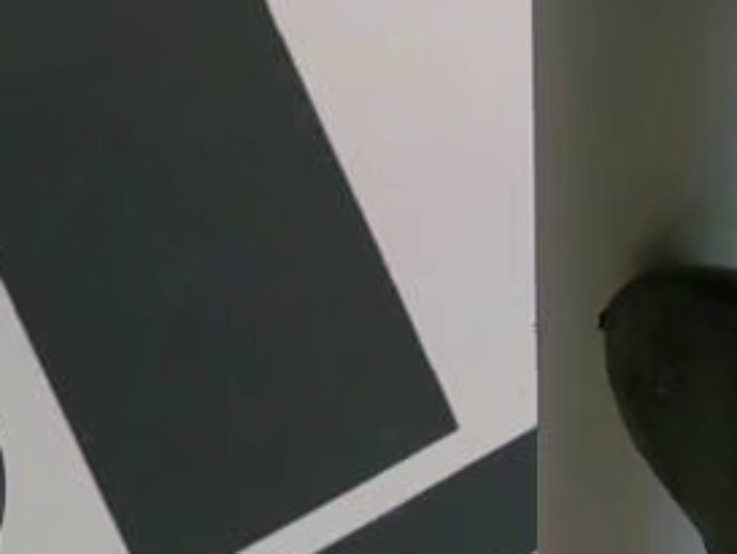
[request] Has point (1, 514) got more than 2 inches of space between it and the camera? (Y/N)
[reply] Y.
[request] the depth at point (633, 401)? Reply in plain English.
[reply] The camera is 3.9 inches from point (633, 401).
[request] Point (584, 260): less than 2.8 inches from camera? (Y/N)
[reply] N.
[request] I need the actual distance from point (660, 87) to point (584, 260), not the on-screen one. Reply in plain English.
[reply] Looks like 0.8 inches.
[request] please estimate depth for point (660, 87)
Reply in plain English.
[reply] I'd estimate 3.8 inches.
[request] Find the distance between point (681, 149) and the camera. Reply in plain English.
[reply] Roughly 3.9 inches.
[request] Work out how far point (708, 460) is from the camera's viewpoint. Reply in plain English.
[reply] The depth is 3.5 inches.
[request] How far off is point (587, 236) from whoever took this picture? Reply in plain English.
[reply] I'd estimate 4.2 inches.
